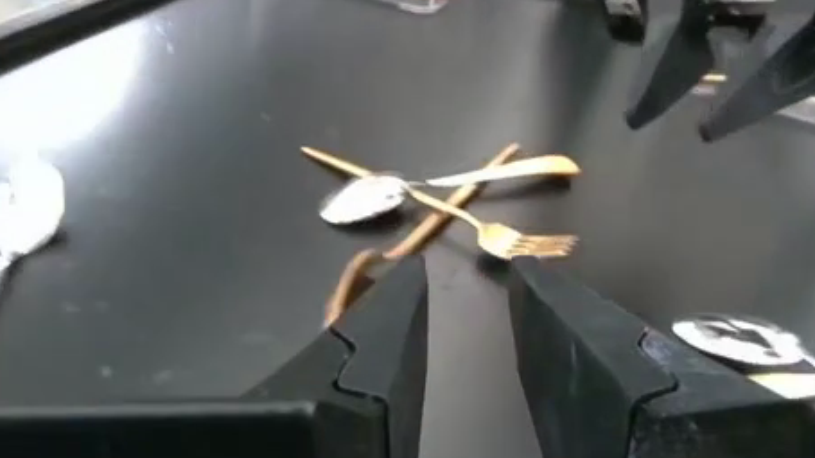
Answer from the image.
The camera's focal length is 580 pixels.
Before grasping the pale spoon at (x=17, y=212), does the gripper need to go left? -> Yes
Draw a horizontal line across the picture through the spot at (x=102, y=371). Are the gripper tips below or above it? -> Above
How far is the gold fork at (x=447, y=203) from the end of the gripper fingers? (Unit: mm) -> 240
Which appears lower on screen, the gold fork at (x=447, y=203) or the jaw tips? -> The jaw tips
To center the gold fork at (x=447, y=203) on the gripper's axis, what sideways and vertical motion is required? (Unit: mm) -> 8 to the right; 76 down
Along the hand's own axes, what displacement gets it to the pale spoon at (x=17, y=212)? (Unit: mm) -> 224 to the left; 65 down; 186 forward
